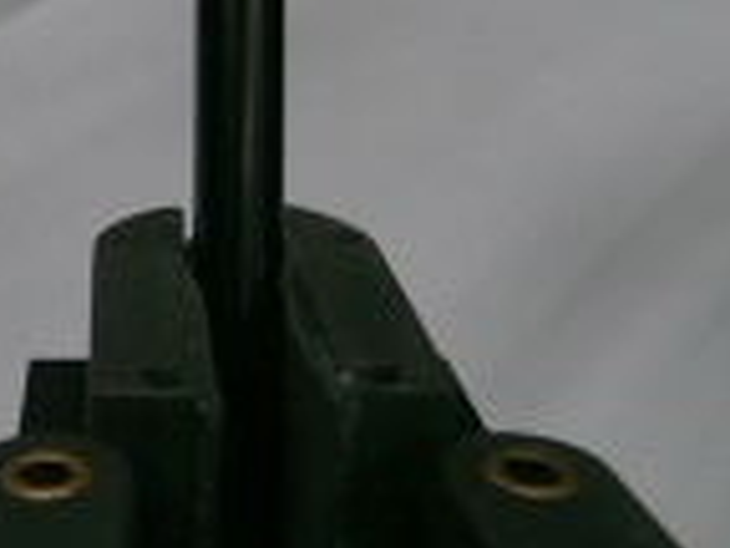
The depth of the black handle @ column 235, row 139 is 8.1 centimeters.
The camera's distance to point column 641, row 104 comes out to 28.9 centimeters.
The camera's distance to point column 281, row 469 comes out to 8.5 centimeters.
The distance between the lens and point column 605, row 312 is 24.5 centimeters.
The camera is separated from point column 646, row 281 by 25.3 centimeters.
